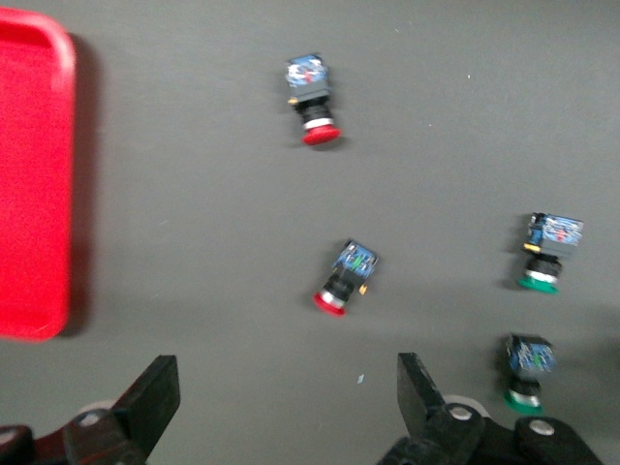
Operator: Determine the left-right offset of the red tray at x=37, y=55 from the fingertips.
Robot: left 0.270 m
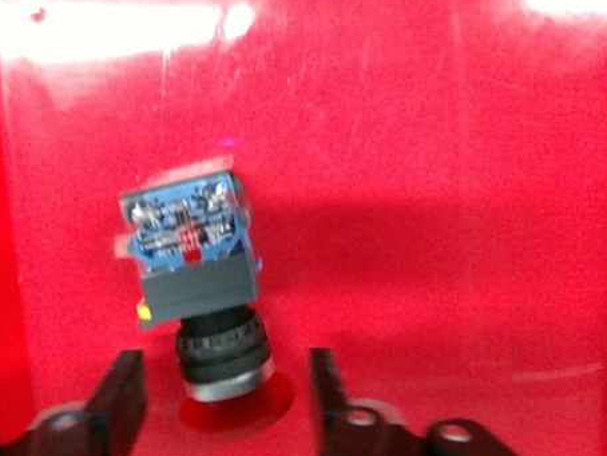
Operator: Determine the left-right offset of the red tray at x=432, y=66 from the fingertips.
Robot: right 0.068 m
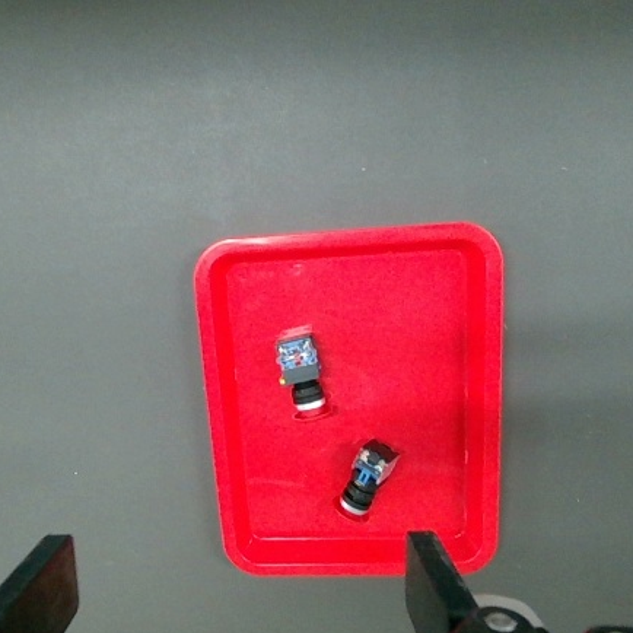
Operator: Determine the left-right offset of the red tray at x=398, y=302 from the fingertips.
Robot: right 0.119 m
